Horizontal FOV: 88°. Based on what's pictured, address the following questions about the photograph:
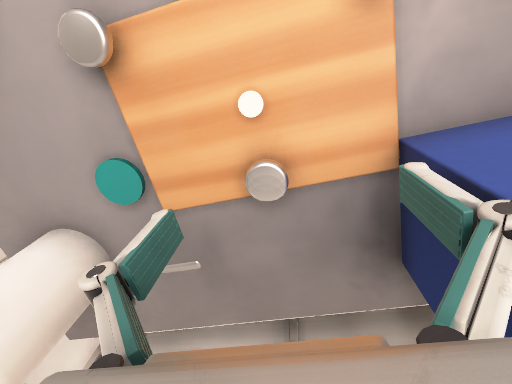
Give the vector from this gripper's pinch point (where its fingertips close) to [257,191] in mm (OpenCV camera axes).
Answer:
(-15, -9, 43)

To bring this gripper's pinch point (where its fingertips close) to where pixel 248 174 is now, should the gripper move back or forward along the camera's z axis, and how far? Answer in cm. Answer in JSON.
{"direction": "forward", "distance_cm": 3.8}

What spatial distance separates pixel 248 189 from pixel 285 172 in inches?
1.30

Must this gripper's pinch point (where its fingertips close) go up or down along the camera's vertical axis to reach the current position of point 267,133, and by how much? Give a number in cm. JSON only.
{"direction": "up", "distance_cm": 5.7}

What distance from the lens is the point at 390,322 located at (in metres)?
0.335

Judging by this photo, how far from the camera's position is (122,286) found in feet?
0.408

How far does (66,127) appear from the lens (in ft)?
0.778

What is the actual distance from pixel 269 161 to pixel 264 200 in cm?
3.3

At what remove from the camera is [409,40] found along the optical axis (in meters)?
0.187

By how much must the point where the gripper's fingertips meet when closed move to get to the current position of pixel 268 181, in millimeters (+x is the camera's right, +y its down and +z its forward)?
(-6, -16, 39)

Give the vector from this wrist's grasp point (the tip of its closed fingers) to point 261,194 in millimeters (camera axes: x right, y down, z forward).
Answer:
(-12, -6, 44)

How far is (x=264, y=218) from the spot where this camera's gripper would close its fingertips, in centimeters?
8.8

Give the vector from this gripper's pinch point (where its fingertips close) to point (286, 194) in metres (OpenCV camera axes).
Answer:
(0.012, -0.006, 0.074)

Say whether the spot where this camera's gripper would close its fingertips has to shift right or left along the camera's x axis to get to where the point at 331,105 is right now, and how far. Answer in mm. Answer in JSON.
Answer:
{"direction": "right", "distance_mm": 43}

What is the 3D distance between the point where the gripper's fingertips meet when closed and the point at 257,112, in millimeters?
82

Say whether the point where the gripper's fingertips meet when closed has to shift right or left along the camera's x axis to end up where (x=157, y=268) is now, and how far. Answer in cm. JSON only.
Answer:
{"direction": "left", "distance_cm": 7.3}

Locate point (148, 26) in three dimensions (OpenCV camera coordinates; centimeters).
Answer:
(-7.9, -12.2, 19.4)

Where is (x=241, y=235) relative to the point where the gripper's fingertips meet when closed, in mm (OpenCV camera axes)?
(-31, 36, 97)

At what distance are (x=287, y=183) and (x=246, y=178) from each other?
0.033 meters

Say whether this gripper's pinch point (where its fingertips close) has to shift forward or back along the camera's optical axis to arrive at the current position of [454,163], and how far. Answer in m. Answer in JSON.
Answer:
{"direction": "back", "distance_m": 0.018}
